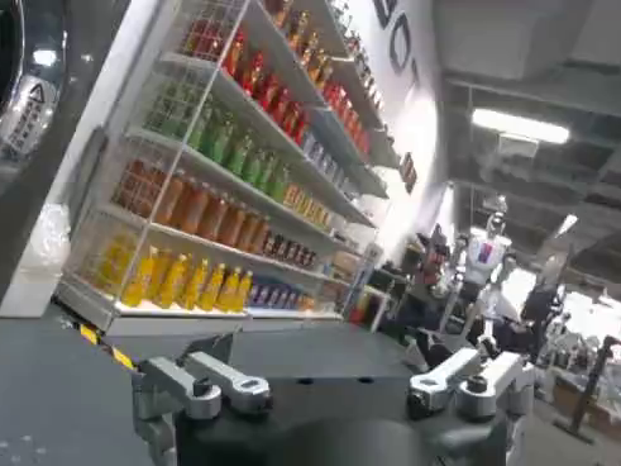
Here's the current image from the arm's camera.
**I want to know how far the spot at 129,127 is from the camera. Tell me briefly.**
About 1.59m from the camera.

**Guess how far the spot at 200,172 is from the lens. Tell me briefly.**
Somewhere near 1.81m.

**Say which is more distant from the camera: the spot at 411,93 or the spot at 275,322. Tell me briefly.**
The spot at 411,93 is more distant.

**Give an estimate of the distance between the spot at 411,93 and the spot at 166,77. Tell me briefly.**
I get 3.78m.

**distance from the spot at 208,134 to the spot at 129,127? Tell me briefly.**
Somewhere around 0.32m.

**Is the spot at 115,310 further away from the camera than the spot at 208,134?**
no

